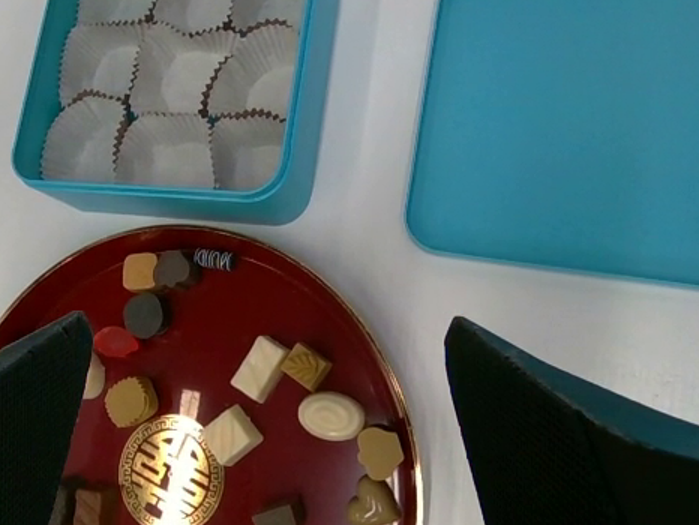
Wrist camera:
Q: Compute the norm of the vector from the square teal box at (170, 198) to the chocolate at (234, 435). Measure in cm. A rough figure will do. Return JSON.
A: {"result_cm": 14}
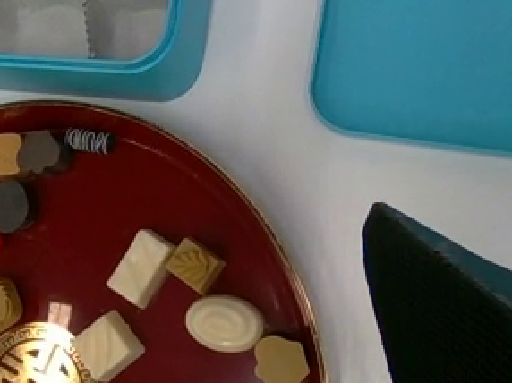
Q: Compute the norm of the vector from the chocolate at (140, 265) to the red plate at (142, 176). Measure in cm. A rough figure will do. Return JSON.
A: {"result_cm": 5}
